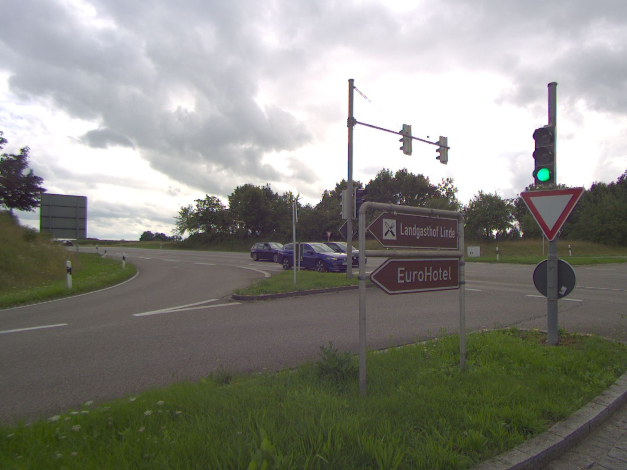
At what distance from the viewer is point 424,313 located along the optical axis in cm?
888

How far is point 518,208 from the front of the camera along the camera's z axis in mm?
6556

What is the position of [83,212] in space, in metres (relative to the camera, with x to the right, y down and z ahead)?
(-21.93, -2.07, 39.05)

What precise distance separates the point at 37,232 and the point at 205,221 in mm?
47441

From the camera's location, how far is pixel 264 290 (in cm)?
1183

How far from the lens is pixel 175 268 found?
22.2m

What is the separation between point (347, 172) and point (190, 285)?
23.4 ft

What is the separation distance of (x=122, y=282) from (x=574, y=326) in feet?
49.9

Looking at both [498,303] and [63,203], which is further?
[63,203]

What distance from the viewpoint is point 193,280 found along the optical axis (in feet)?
53.7

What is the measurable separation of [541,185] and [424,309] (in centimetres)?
388

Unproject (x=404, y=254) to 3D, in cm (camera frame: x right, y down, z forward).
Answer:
(91, 19, 410)

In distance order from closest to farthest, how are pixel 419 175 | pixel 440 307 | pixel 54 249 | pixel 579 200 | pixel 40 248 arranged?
pixel 579 200, pixel 440 307, pixel 40 248, pixel 54 249, pixel 419 175

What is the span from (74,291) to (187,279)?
13.8ft

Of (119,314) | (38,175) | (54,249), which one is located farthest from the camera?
(38,175)

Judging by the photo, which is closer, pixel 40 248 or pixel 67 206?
pixel 40 248

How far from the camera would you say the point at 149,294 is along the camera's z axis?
12.3 meters

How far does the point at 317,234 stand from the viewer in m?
59.8

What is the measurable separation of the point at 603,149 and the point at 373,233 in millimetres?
4121

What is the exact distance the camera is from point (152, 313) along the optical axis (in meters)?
8.85

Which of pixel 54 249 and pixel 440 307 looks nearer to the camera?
pixel 440 307

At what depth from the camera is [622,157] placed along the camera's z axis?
5622mm

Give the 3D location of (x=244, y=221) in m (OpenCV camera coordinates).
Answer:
(-11.79, -2.23, 69.82)
